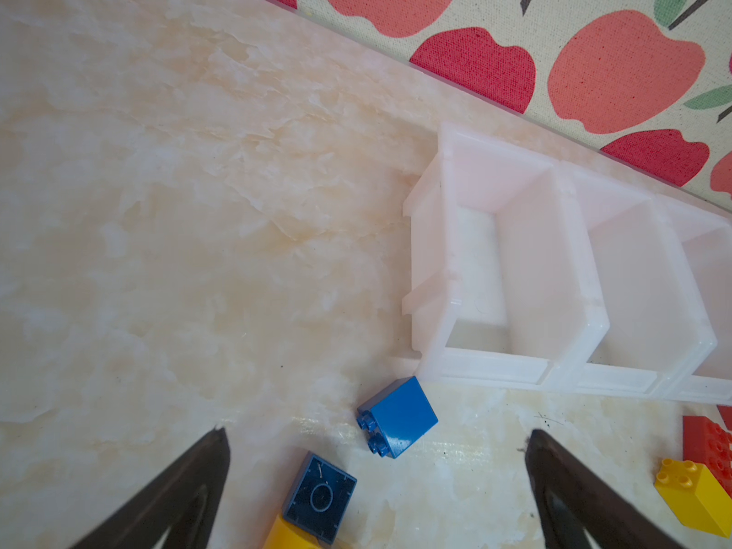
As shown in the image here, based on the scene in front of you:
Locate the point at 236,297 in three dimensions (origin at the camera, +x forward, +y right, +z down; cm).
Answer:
(22.6, -9.3, 1.5)

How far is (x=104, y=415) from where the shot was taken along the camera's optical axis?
184 mm

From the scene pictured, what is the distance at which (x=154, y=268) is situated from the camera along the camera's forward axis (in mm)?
217

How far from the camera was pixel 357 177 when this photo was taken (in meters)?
0.295

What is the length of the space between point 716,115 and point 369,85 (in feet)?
1.635

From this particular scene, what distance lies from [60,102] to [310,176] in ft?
0.618

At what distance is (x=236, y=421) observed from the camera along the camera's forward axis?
20.2 centimetres

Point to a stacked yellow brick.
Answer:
[288, 536]

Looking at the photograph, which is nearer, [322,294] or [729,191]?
[322,294]

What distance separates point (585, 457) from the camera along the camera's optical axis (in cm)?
26.7

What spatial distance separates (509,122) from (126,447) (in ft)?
1.578

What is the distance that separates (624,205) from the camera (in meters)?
0.302

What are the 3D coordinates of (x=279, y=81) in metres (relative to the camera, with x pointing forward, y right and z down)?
(0.307, -0.086, -0.181)

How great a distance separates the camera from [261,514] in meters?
0.190

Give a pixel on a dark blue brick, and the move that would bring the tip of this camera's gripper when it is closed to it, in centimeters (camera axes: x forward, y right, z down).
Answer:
[321, 497], offset (8.9, -2.8, 7.3)

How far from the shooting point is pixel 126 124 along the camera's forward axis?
24.5 centimetres

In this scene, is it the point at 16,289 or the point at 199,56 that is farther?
the point at 199,56

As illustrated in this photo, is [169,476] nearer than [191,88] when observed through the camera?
Yes

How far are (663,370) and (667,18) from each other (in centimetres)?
36.8
